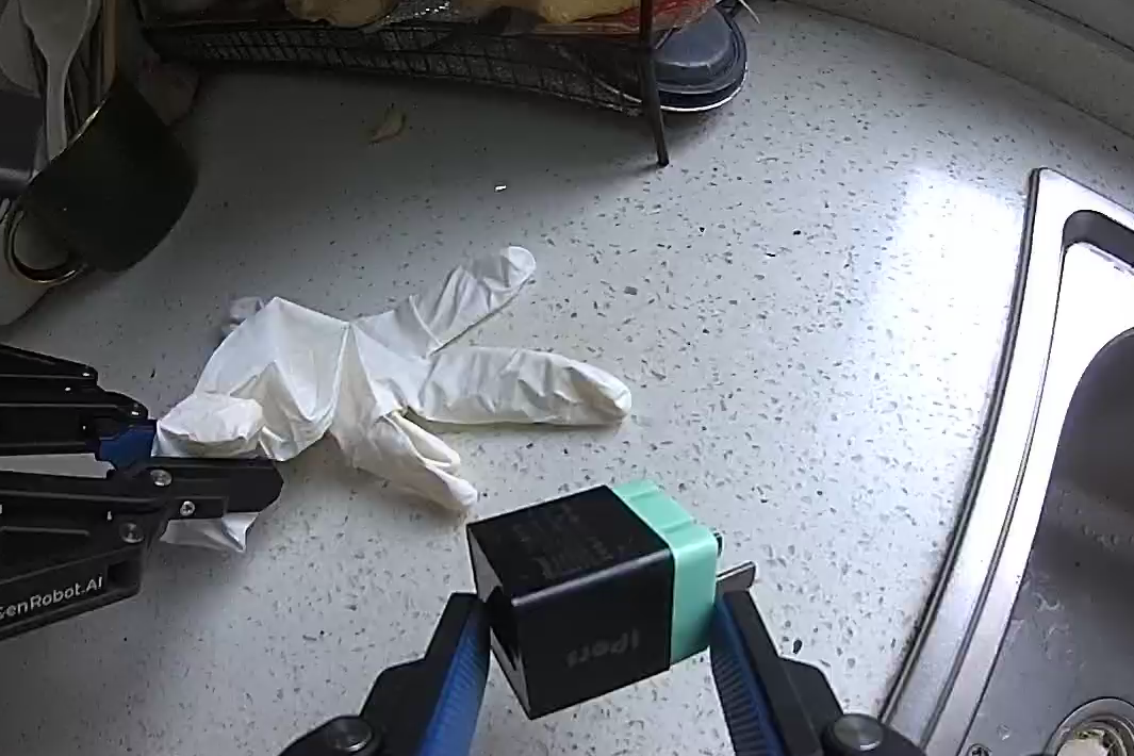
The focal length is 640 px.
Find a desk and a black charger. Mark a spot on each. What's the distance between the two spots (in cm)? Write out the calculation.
Desk: at (808, 312), depth ≈ 23.1 cm
Black charger: at (587, 605), depth ≈ 9.8 cm
Offset in the image plane ≈ 11.0 cm
Depth offset = 23.1 − 9.8 = 13.3 cm
Total distance = √(offset in the image plane² + depth offset²) = √(11.0² + 13.3²) = 17.3 cm
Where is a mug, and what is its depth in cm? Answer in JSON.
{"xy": [117, 186], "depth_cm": 25.2}
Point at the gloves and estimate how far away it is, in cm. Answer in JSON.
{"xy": [383, 378], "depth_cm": 22.4}
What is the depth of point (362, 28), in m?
0.24
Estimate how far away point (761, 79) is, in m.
0.28
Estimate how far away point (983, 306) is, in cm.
22.1
